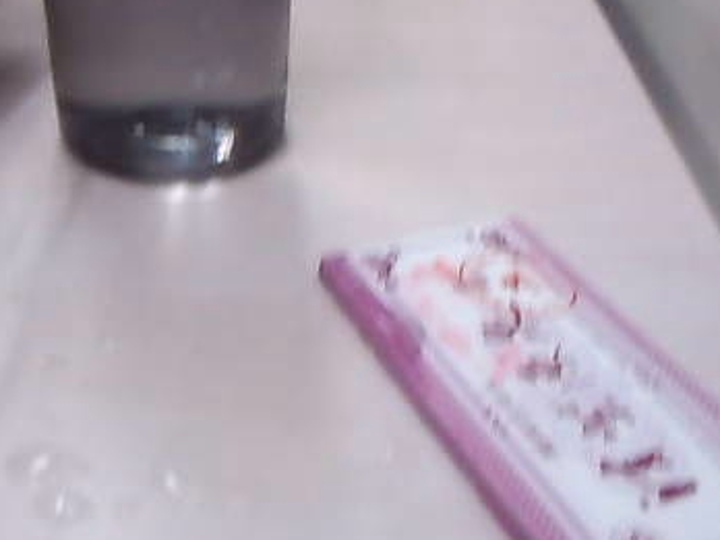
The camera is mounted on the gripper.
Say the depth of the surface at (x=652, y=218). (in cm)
Approx. 27.8 cm
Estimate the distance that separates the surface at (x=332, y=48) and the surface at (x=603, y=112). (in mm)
Approx. 101 mm
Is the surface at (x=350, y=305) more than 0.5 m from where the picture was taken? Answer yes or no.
No
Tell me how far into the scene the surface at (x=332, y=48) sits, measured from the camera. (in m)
Approx. 0.356 m
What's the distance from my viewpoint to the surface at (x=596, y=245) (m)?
Approx. 0.266 m
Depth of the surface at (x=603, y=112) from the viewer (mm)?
Approx. 329 mm
